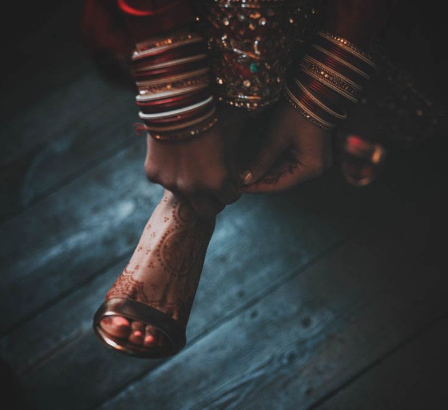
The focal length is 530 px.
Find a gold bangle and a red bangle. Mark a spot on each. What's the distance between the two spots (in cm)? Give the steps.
Gold bangle: at (165, 45), depth ≈ 48.4 cm
Red bangle: at (172, 102), depth ≈ 49.4 cm
Difference in the image plane ≈ 5.0 cm
Depth difference = 49.4 − 48.4 = 1.0 cm
Total distance = √(difference in the image plane² + depth difference²) = √(5.0² + 1.0²) = 5.1 cm
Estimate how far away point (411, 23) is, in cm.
62.4
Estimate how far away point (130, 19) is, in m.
0.473
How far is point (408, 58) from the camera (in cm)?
64.7
